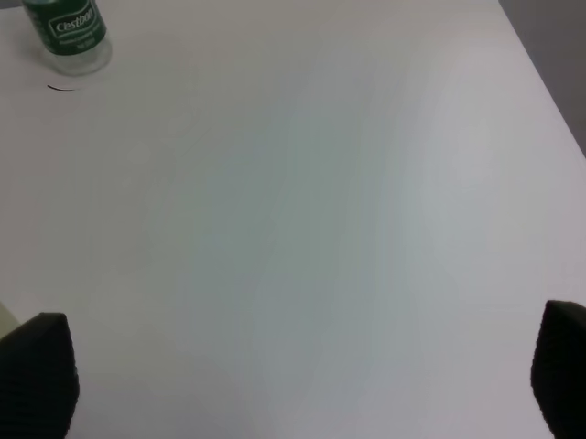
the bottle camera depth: 47.6 centimeters
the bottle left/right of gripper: left
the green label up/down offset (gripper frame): up by 4.2 centimeters
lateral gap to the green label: left by 17.6 centimeters
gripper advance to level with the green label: 38.1 centimeters
